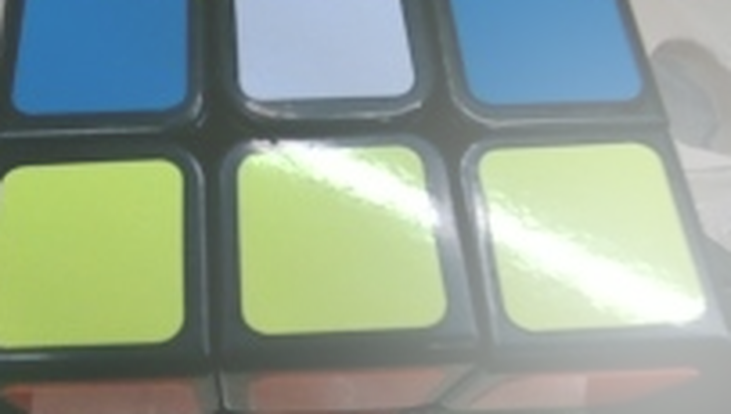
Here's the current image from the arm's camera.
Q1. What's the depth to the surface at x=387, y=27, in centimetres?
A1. 7.7 centimetres.

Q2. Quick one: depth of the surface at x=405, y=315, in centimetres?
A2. 6.6 centimetres.

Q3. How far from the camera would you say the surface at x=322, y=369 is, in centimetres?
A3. 6.5 centimetres.

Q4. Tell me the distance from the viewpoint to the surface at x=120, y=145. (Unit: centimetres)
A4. 6.8 centimetres.

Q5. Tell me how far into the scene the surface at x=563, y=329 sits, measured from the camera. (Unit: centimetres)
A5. 6.8 centimetres.

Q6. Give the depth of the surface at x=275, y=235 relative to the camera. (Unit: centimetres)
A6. 6.7 centimetres.

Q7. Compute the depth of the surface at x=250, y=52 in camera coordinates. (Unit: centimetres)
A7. 7.4 centimetres.

